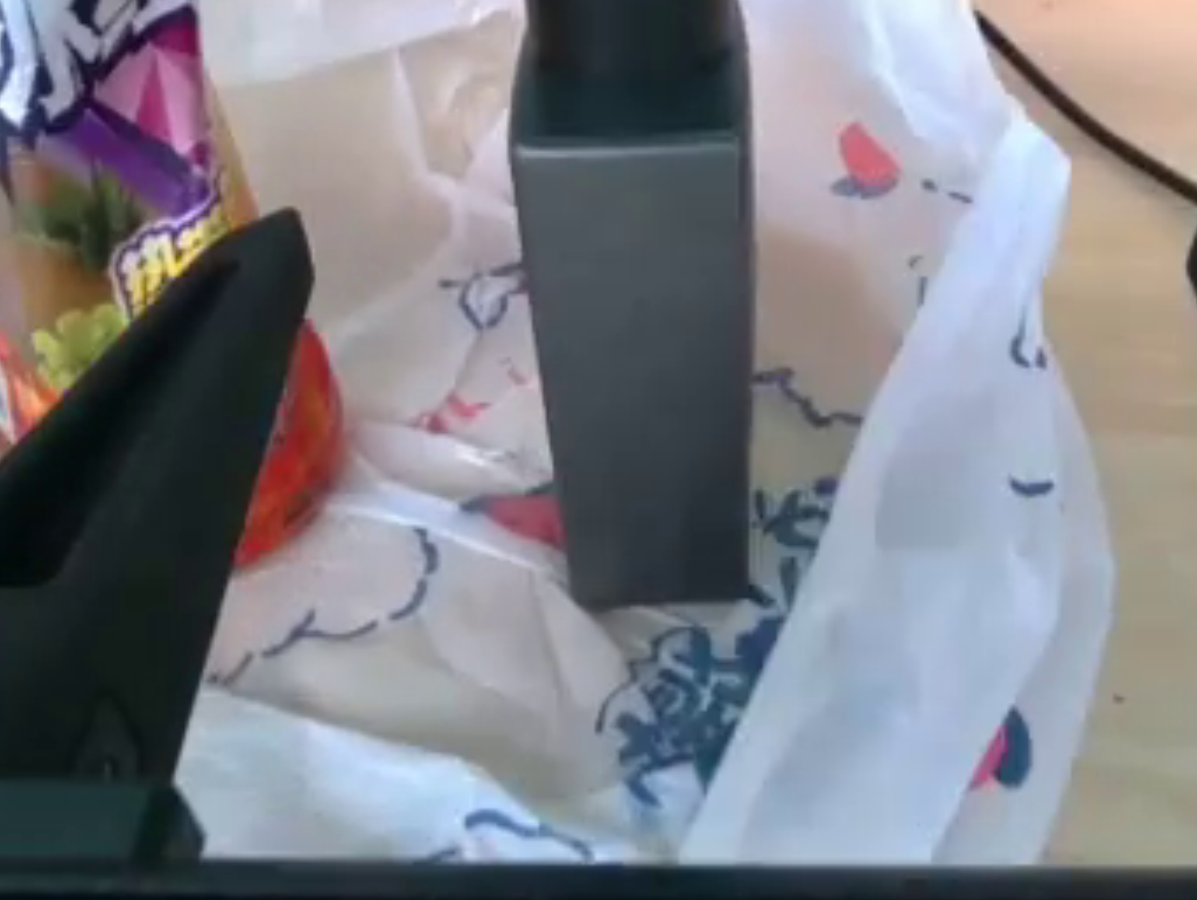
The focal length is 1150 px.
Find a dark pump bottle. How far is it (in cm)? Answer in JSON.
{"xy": [628, 127], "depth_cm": 15.7}
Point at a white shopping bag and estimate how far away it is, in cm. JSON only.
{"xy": [442, 723], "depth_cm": 19.6}
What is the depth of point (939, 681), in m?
0.154
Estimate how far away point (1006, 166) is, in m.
0.186
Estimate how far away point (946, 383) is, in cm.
16.4
